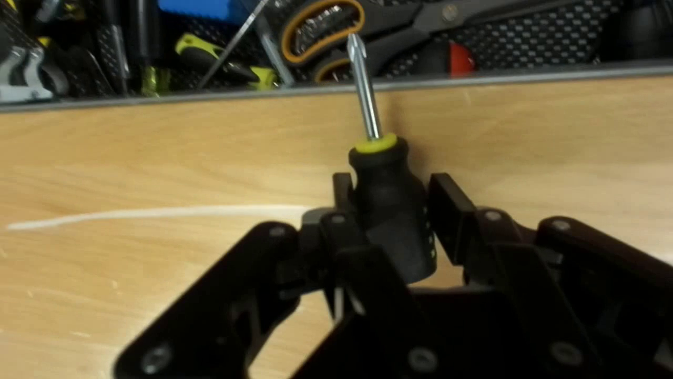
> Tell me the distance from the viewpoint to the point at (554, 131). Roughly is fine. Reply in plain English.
The range from the camera to the point at (554, 131) is 16 cm.
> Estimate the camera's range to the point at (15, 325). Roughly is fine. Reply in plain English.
The camera sees the point at (15, 325) at a depth of 32 cm.
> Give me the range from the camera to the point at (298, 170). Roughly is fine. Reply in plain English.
The point at (298, 170) is at a depth of 20 cm.
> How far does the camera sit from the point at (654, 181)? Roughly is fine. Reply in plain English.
The point at (654, 181) is at a depth of 15 cm.
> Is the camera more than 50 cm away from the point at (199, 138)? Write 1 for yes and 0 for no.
0
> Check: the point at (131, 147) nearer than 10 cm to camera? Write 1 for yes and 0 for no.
0
